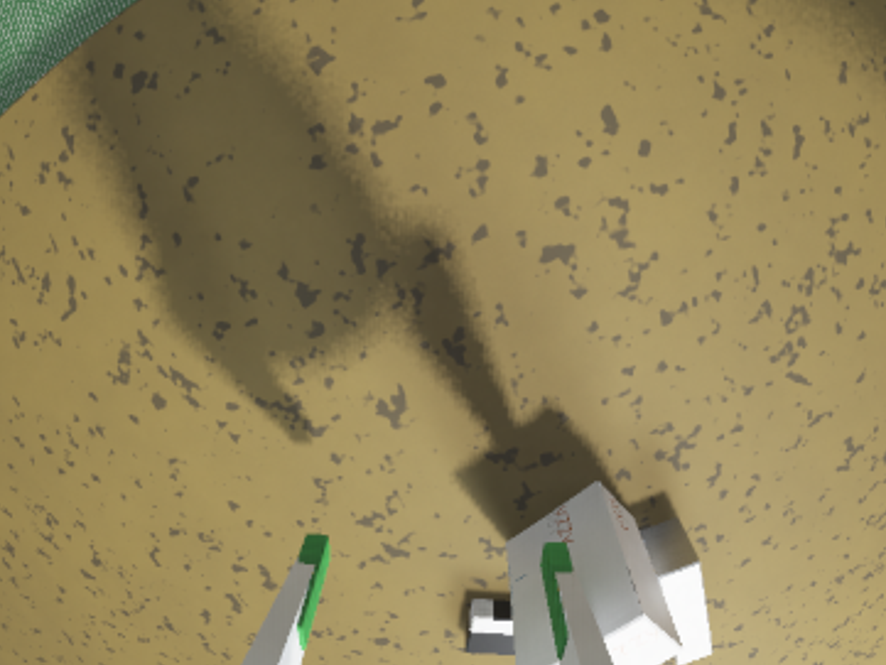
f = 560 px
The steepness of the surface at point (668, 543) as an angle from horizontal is 90 degrees.
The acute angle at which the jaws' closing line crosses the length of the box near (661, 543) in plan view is 66 degrees.
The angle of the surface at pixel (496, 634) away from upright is 90 degrees.
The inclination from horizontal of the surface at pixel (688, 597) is 0 degrees.
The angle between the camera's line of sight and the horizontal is 70 degrees.
